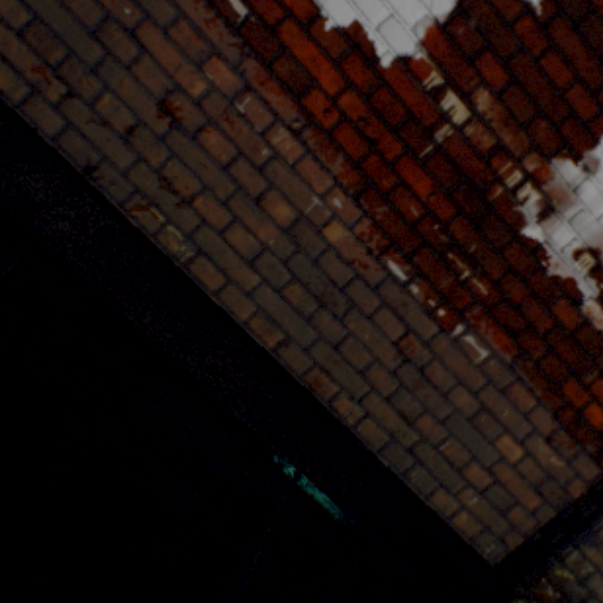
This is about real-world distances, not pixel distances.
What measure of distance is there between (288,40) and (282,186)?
52 cm

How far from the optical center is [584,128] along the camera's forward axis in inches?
87.3

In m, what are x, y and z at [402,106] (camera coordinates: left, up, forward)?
(-0.37, 0.72, 2.21)

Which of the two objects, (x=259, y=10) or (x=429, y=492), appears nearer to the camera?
(x=259, y=10)

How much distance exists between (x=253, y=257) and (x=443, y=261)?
0.73m

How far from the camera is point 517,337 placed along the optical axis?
8.18 feet

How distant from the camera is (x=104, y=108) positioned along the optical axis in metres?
2.23

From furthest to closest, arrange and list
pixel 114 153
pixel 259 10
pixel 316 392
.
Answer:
pixel 316 392, pixel 114 153, pixel 259 10

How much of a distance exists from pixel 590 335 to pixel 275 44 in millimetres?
1687

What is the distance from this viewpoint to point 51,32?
2.15 metres

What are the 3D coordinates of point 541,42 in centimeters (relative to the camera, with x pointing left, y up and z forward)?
(-87, 94, 212)

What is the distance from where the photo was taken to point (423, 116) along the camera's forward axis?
2215mm

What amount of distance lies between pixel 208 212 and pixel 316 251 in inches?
16.7

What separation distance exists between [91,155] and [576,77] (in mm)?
1785

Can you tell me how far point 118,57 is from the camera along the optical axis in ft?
7.13

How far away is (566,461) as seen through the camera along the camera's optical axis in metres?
2.68

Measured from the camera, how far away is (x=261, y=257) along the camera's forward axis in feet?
7.87

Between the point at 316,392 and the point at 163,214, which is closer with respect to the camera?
the point at 163,214

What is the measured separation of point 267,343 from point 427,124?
41.2 inches

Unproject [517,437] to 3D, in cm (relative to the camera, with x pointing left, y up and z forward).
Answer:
(-93, -57, 264)

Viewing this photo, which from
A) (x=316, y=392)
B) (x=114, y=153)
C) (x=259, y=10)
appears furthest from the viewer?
(x=316, y=392)

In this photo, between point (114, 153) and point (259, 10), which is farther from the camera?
point (114, 153)

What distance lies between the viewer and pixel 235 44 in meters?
2.15
